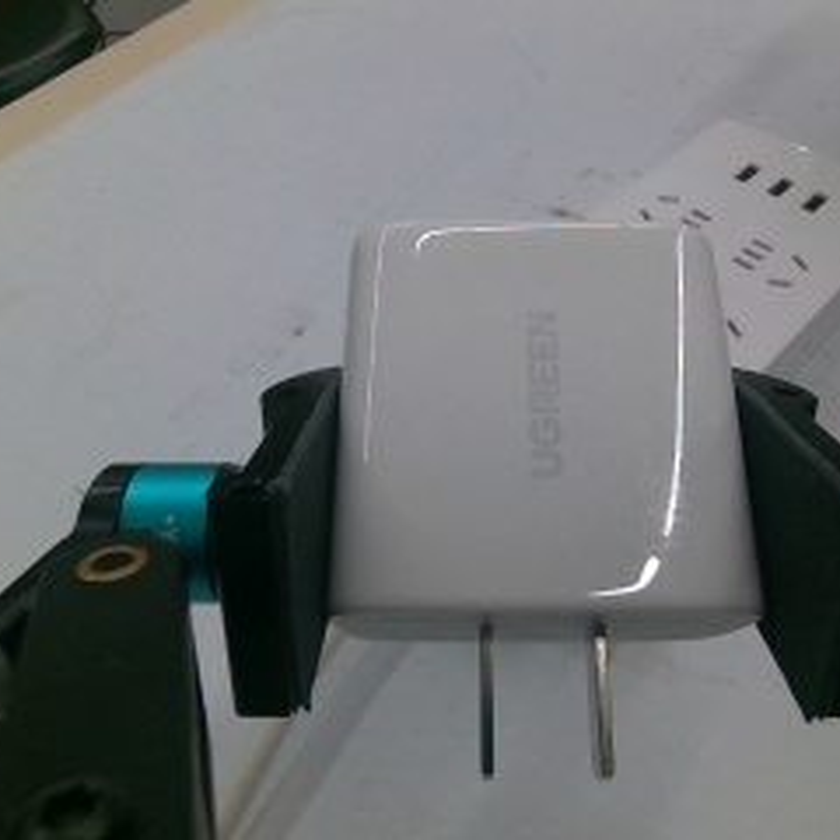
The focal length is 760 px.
### From the camera's view, compared with the power strip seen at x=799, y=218, is the glossy white UGREEN charger right or left?
A) right
B) left
B

### If the power strip were pushed to the glossy white UGREEN charger, would it move closer to the viewer or farther from the viewer?
A) farther
B) closer
B

### As the frame is displayed, does the power strip sit down or up from the glossy white UGREEN charger?
A) up
B) down
A

### So the gripper opens to 20 mm. Is the glossy white UGREEN charger narrow enough for it?
A) Yes
B) No
B

